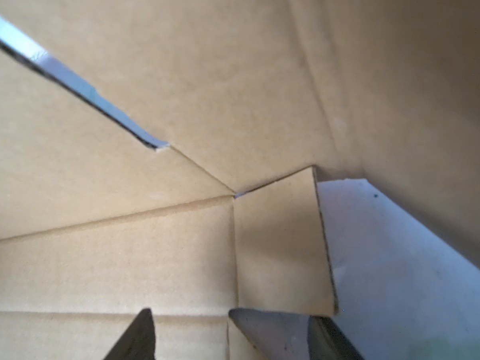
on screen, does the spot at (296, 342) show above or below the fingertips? Below
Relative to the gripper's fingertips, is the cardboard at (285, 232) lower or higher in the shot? Higher
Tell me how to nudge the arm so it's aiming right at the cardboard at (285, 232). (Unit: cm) Right by 2.5 cm and up by 1.6 cm
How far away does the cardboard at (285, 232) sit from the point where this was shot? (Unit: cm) 10.9 cm
